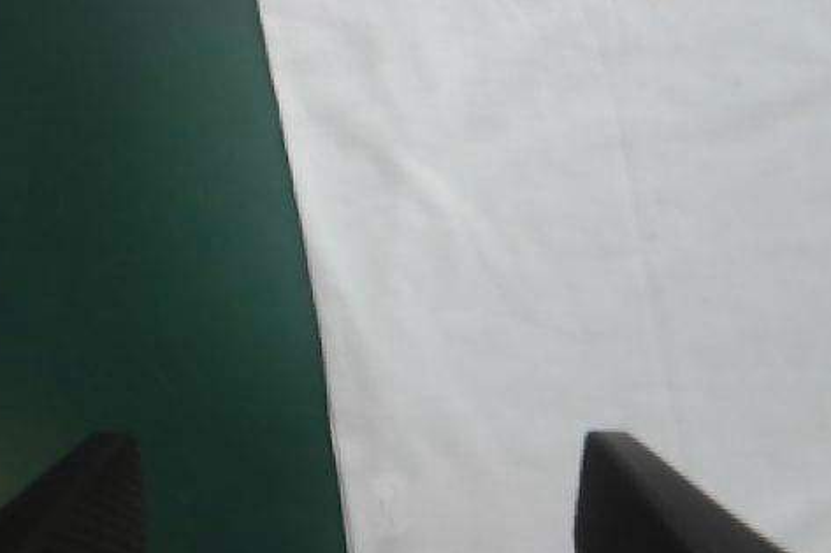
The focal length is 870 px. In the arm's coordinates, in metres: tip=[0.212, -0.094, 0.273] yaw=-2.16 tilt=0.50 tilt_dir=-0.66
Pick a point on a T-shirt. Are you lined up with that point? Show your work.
T-shirt: pixel (594, 204)
Where the gripper would land: (345, 424)
Offset right in the picture: about 0.097 m
Offset up in the picture: about 0.080 m
Picture right, in the arm's axes = (cos(yaw), sin(yaw)) = (cos(-2.16), sin(-2.16)) = (-0.556, -0.831)
Picture up, in the arm's axes = (-sin(yaw), cos(yaw)) = (0.831, -0.556)
Move = offset right * picture right + offset up * picture up = 0.097 * (-0.556, -0.831) + 0.080 * (0.831, -0.556) = (0.013, -0.125) m
Target = tip + move = (0.212, -0.094) + (0.013, -0.125) = (0.225, -0.219) m
Length of the move = sqrt(0.013^2 + (-0.125)^2) = 0.126 m
Lined up (within 0.02 m)? 0.126 >= 0.02, so no
